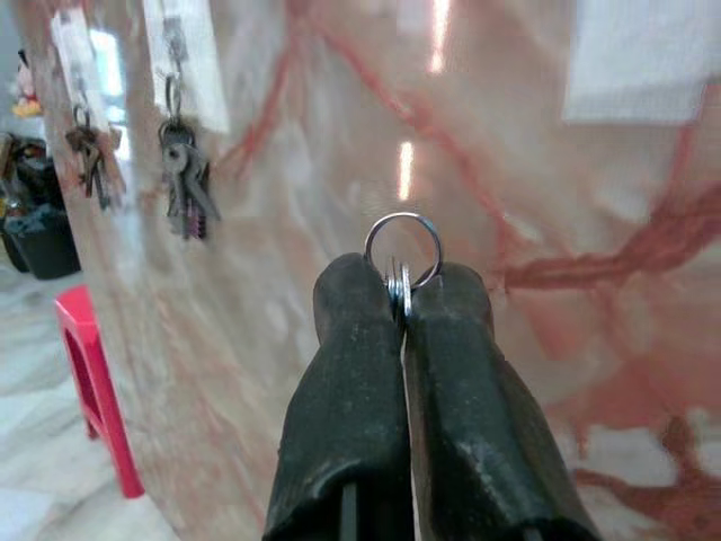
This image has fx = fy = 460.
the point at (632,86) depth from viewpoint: 12cm.
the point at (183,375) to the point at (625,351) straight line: 40cm.
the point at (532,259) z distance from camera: 16cm.
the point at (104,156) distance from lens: 43cm.
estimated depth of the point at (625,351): 14cm.
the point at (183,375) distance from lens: 44cm.
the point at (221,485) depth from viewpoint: 45cm.
